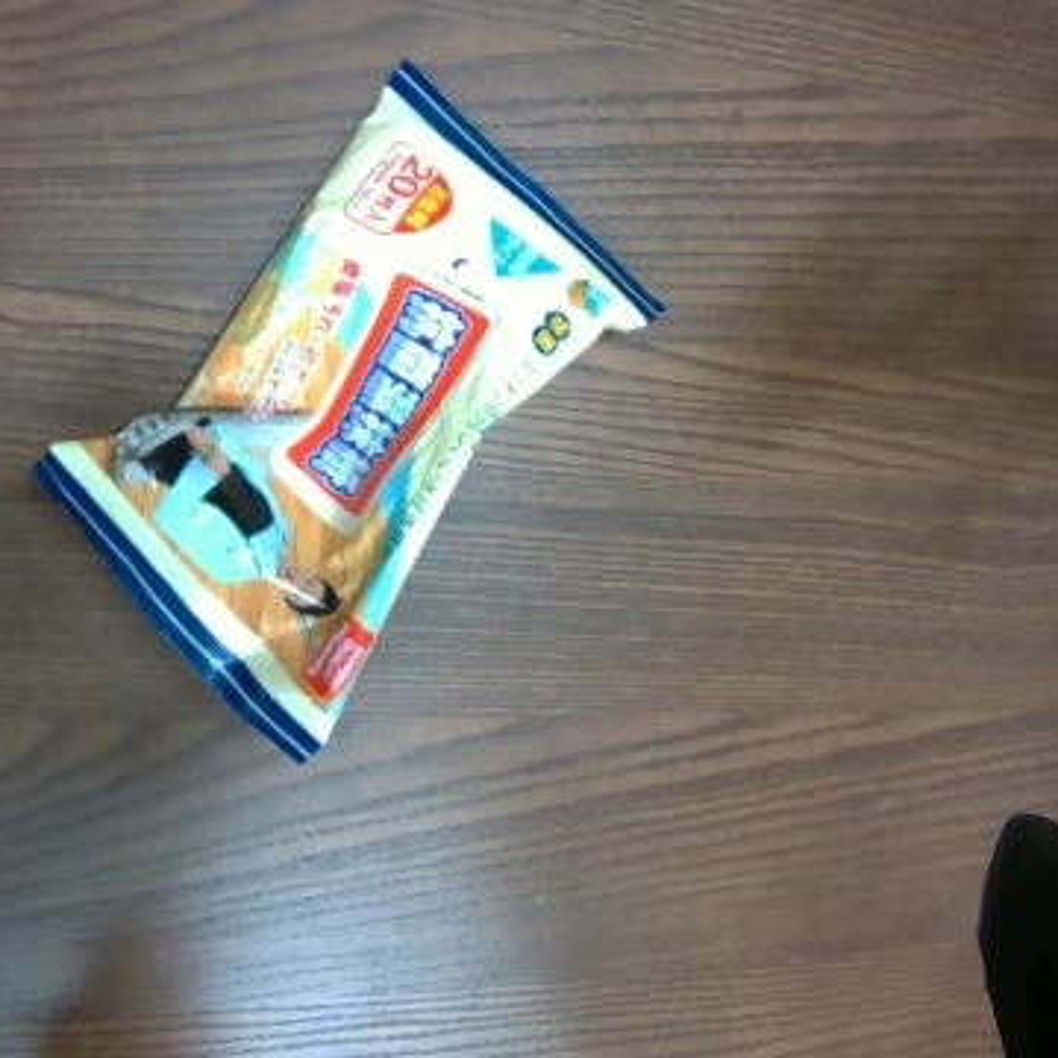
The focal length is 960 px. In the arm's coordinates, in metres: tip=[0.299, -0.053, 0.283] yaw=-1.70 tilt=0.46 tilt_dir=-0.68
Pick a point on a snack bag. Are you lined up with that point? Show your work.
Snack bag: pixel (257, 501)
Going straight down, the gripper lands at: (284, 584)
Offset right in the image: about -0.009 m
Offset up in the image: about 0.028 m
Image right, in the arm's axes = (cos(yaw), sin(yaw)) = (cos(-1.70), sin(-1.70)) = (-0.129, -0.992)
Image up, in the arm's axes = (-sin(yaw), cos(yaw)) = (0.992, -0.129)
Move = offset right * image right + offset up * image up = -0.009 * (-0.129, -0.992) + 0.028 * (0.992, -0.129) = (0.029, 0.005) m
Goal = tip + move = (0.299, -0.053) + (0.029, 0.005) = (0.328, -0.048) m
Length of the move = sqrt(0.029^2 + 0.005^2) = 0.029 m
Lined up (within 0.02 m)? 0.029 >= 0.02, so no
